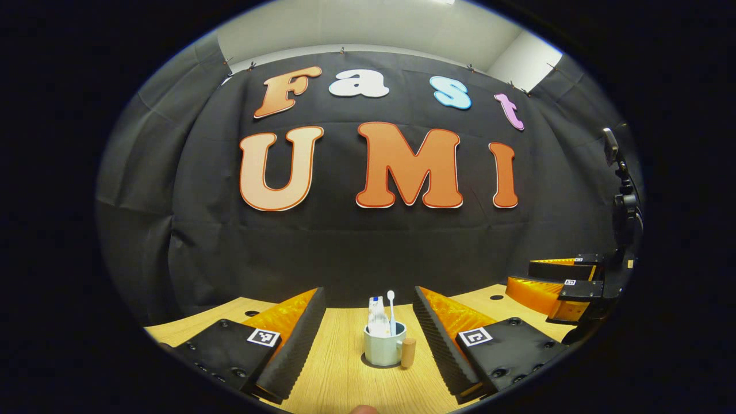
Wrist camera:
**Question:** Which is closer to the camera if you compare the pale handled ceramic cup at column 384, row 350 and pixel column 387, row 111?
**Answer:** pale handled ceramic cup at column 384, row 350

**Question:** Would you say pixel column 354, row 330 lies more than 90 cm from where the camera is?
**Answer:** no

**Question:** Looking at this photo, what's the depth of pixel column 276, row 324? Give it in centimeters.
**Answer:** 7.5

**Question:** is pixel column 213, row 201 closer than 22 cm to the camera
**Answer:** no

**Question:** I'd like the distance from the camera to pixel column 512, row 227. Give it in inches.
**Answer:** 24.6

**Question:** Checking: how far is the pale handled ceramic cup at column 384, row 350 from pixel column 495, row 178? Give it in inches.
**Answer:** 30.2

